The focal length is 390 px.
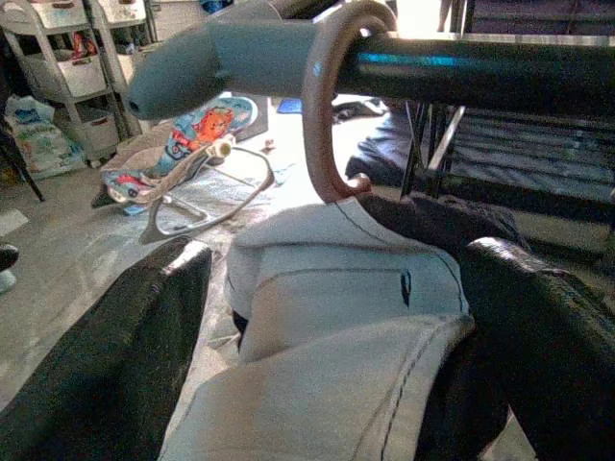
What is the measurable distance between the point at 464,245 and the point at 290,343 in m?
0.06

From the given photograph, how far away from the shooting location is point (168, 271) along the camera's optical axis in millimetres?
76

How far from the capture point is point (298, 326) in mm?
124

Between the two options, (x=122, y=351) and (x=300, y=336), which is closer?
(x=122, y=351)

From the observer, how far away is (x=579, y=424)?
2.53 inches

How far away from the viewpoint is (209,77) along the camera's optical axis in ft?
0.42

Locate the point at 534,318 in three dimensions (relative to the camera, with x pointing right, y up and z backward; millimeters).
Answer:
(43, -17, -73)

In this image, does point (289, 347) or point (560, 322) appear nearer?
point (560, 322)

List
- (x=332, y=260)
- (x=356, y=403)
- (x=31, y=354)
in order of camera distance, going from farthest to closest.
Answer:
(x=31, y=354) → (x=332, y=260) → (x=356, y=403)

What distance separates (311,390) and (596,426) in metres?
0.06

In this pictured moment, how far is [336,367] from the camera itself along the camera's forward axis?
102mm

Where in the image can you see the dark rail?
[480, 72]

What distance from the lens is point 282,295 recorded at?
132 millimetres

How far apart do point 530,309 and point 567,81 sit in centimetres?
6.2

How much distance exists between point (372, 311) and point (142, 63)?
0.10 m

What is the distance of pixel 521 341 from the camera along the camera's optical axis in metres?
0.08

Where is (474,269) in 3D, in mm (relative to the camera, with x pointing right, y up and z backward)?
(40, -10, -94)

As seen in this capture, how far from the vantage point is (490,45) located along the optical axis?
10.6cm
